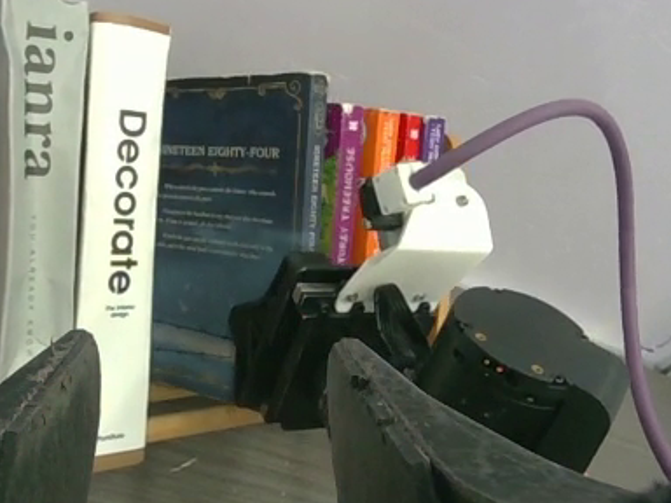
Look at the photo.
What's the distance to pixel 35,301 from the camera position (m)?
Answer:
0.323 m
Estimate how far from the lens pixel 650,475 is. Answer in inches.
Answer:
33.9 in
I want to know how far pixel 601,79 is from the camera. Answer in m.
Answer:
0.752 m
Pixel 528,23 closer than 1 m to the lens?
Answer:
yes
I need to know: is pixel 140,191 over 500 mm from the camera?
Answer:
no
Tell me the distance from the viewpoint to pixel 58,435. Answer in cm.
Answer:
10.5 cm
